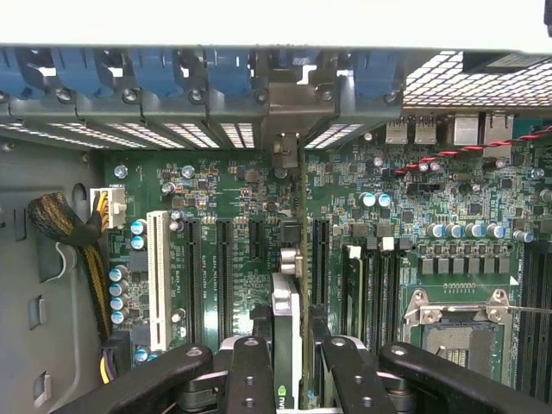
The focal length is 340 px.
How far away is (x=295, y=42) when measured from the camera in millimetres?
66

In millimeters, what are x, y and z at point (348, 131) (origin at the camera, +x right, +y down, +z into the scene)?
(30, -33, 139)

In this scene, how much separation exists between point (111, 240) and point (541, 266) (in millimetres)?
285

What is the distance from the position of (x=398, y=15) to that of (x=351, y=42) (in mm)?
11

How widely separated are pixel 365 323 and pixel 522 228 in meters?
0.124

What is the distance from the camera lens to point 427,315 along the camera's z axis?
0.223 m

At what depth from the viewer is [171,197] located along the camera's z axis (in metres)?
0.216

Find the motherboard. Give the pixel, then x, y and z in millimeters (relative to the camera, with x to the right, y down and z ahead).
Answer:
(251, 216), at (-15, 3, 219)

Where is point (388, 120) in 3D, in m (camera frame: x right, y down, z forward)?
(0.039, -0.031, 0.116)

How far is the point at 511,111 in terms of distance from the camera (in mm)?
186

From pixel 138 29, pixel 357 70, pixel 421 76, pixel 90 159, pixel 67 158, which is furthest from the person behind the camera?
pixel 90 159

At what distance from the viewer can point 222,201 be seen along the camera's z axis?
0.217m

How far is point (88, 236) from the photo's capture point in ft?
0.523

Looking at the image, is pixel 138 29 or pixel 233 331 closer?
pixel 138 29

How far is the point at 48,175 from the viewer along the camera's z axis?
168 millimetres

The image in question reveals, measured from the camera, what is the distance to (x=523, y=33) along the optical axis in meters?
0.068

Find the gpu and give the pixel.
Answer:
(288, 323)

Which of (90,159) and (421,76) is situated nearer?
(421,76)

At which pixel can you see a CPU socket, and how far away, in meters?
(457, 314), 0.227 meters

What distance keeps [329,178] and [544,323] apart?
7.10 inches
